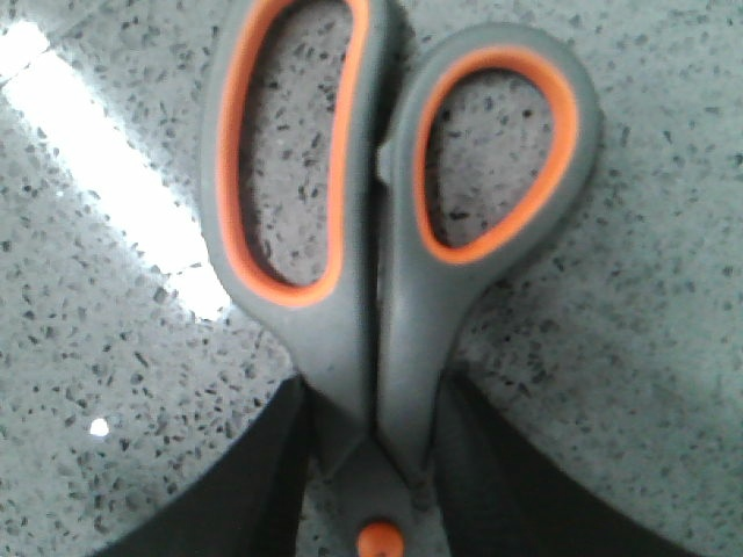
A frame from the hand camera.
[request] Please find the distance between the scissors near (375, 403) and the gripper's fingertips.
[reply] roughly 0.4 centimeters
